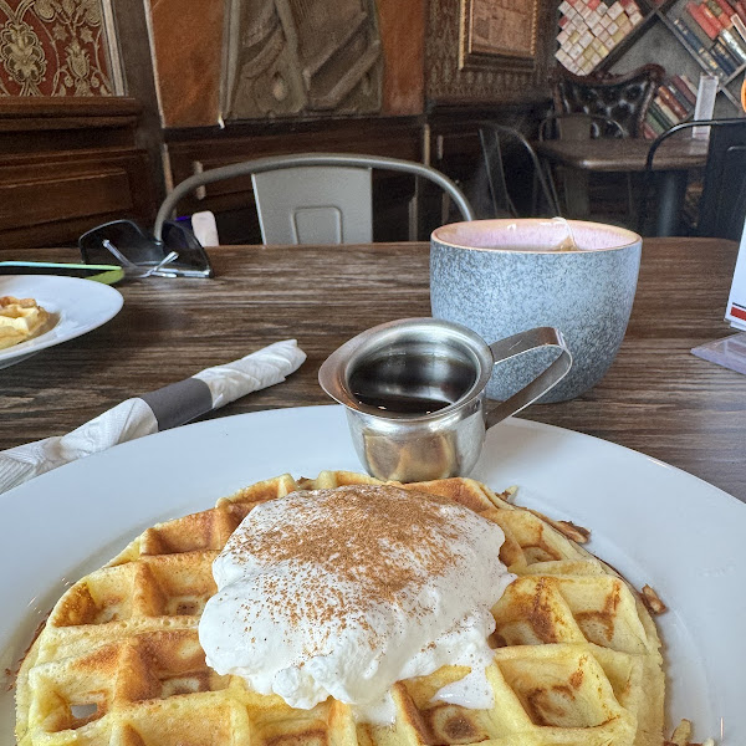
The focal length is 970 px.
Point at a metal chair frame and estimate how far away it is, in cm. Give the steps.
Position in the image: (307, 161)
Opposite edges: (163, 200), (454, 183)
Size in pixels = √((454 − 163)² + (200 − 183)²) = 291 px
Actual size ≈ 35.9 cm
Depth = focal length × actual size / size in pixels = 970 × 35.9 / 291 = 119.7 cm
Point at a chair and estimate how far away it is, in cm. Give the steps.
Position in the image: (312, 195)
Opposite edges: (165, 198), (461, 193)
Size in pixels = √((461 − 165)² + (198 − 193)²) = 296 px
Actual size ≈ 38.8 cm
Depth = focal length × actual size / size in pixels = 970 × 38.8 / 296 = 127.1 cm
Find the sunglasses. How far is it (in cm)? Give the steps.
Position in the image: (146, 250)
Opposite edges: (78, 240), (209, 260)
Size in pixels = √((209 − 78)² + (260 − 240)²) = 133 px
Actual size ≈ 13.0 cm
Depth = focal length × actual size / size in pixels = 970 × 13.0 / 133 = 94.8 cm
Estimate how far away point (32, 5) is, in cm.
140.3
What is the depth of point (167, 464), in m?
0.59
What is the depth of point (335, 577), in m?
0.49
